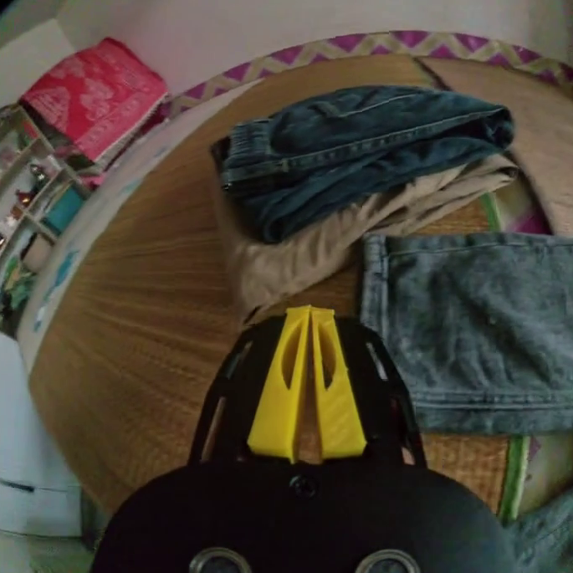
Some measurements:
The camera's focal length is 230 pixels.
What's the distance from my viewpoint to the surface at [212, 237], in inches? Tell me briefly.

Approximately 17.9 in.

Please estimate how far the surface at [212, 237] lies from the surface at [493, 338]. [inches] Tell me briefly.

Around 18.8 in.

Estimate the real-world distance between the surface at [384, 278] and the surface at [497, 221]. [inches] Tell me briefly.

Looks like 9.2 in.

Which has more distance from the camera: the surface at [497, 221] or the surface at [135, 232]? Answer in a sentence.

I think the surface at [135, 232].

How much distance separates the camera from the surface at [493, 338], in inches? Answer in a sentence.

The surface at [493, 338] sits about 7.0 in away.

